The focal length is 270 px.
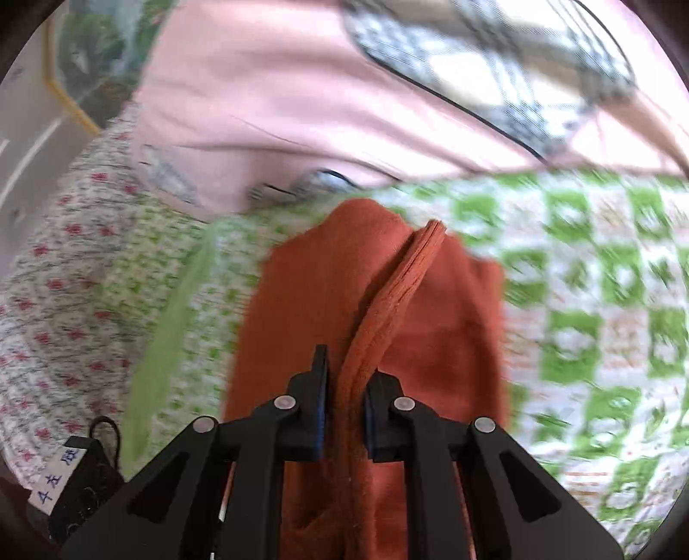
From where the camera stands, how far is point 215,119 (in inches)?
8.88

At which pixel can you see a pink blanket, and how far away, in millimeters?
(259, 86), 188 millimeters

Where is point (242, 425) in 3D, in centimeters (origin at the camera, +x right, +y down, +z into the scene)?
(-3.0, 4.2, 6.8)

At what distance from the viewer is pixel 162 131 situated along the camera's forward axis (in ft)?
0.860

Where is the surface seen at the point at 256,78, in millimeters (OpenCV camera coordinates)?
(-80, -191, 181)

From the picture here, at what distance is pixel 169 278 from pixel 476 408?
2.181 ft

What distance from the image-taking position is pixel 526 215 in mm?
155

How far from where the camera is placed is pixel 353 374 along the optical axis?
9.3cm

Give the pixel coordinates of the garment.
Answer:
(439, 336)

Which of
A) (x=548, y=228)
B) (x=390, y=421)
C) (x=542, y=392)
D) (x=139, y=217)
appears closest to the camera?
(x=390, y=421)

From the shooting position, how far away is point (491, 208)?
17.6 centimetres

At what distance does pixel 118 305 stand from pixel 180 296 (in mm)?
225

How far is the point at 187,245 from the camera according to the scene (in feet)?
1.839

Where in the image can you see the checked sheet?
[603, 280]

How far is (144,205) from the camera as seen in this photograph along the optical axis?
0.520 meters

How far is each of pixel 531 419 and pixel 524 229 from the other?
0.127 meters

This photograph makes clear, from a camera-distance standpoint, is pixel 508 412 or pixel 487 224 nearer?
pixel 508 412

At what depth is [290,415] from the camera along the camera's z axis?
72 millimetres

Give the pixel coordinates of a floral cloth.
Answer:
(56, 280)

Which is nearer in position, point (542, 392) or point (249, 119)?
point (542, 392)

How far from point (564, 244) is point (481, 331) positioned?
86mm
